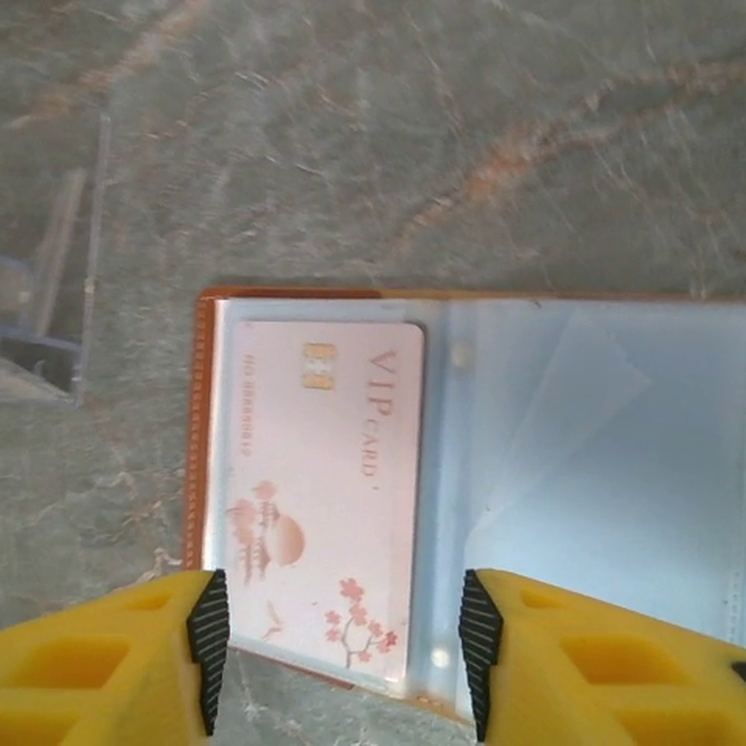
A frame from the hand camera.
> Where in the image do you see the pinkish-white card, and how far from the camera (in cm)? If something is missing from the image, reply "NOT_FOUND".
x=320, y=484, 15.4 centimetres
